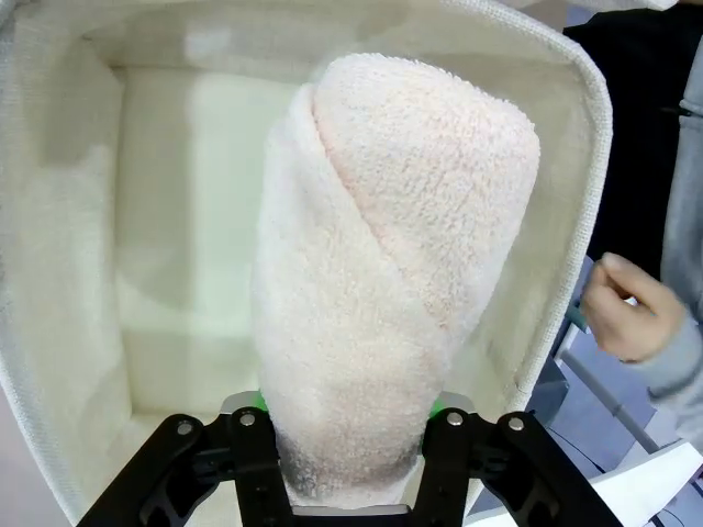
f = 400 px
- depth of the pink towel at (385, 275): 83 millimetres
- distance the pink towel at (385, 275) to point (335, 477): 66 millimetres
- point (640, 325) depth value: 263 millimetres
